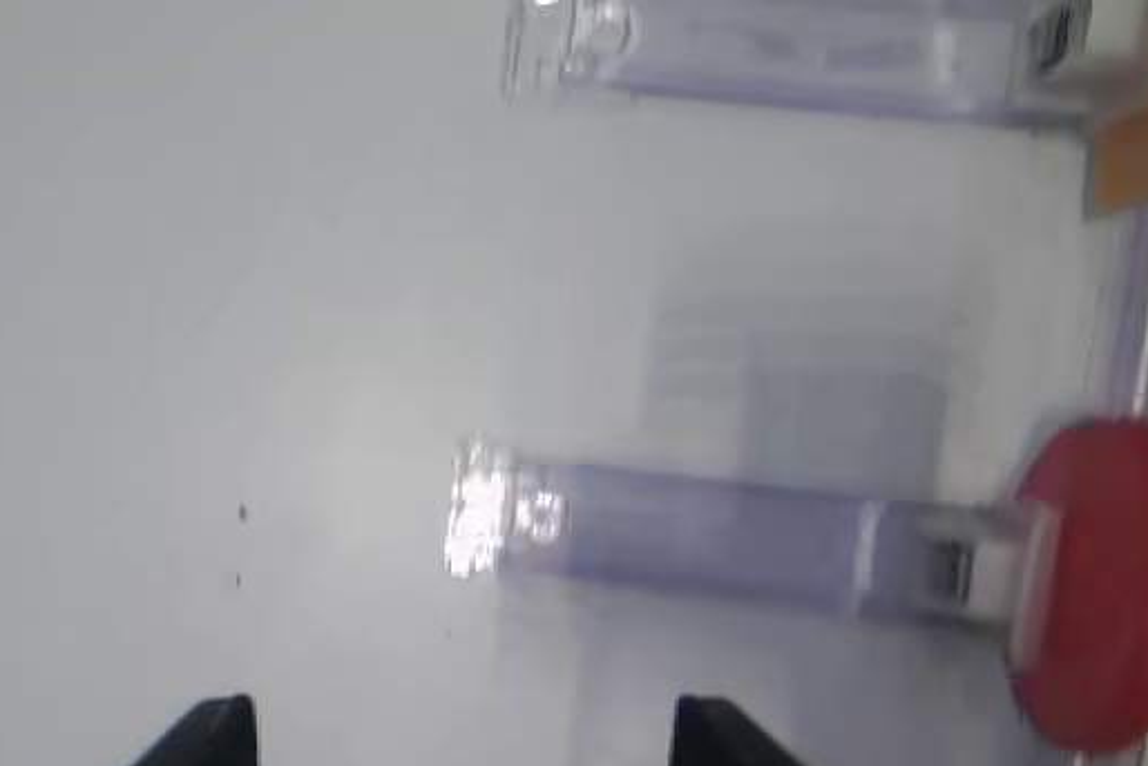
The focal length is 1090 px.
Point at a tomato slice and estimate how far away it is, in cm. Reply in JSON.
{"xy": [1086, 579], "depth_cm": 24.6}
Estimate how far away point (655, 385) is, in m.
0.315
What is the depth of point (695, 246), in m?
0.311
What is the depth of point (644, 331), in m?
0.314
